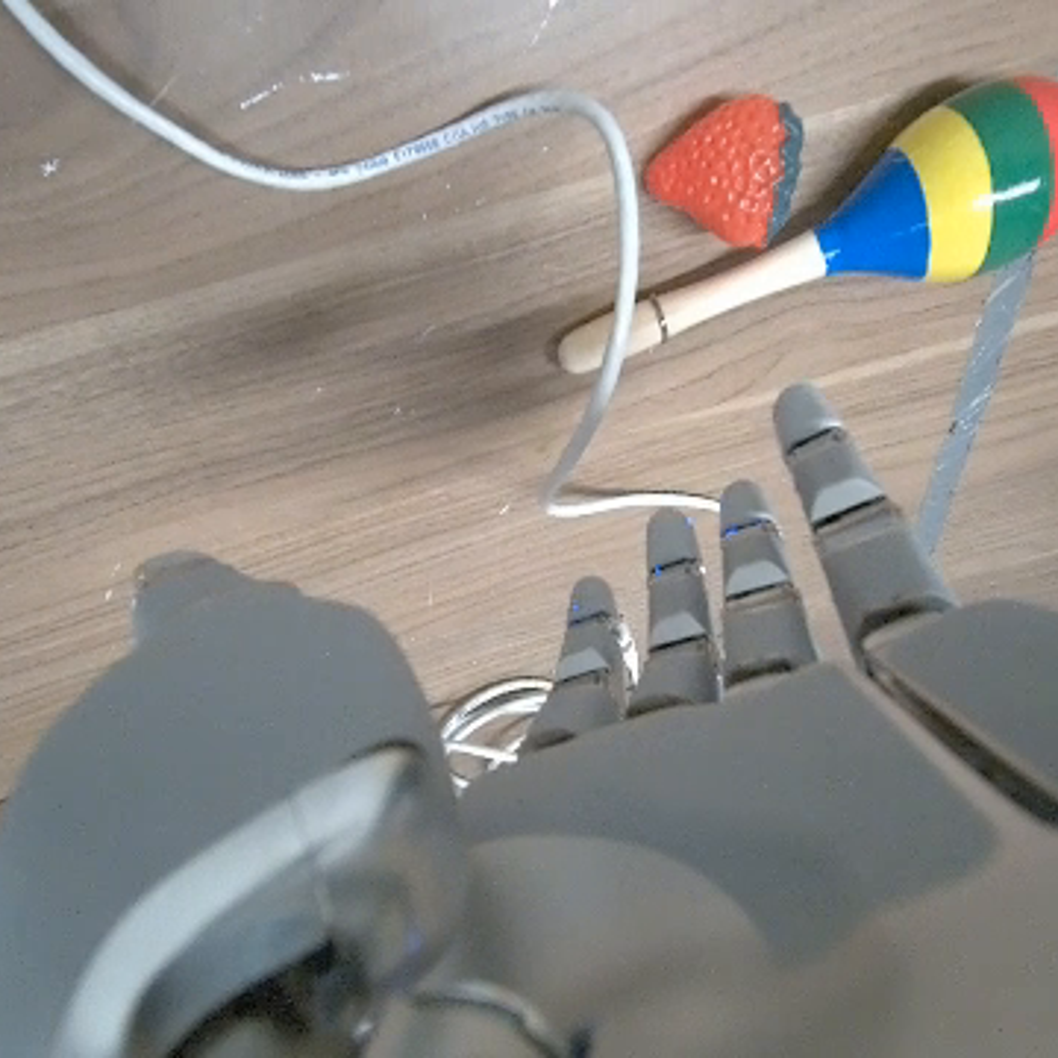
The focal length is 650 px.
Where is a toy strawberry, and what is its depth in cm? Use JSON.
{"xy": [724, 163], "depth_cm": 21.5}
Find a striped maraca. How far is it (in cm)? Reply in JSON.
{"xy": [918, 201], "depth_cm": 22.2}
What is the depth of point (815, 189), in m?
0.26
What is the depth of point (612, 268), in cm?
26.1
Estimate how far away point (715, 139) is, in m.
0.21
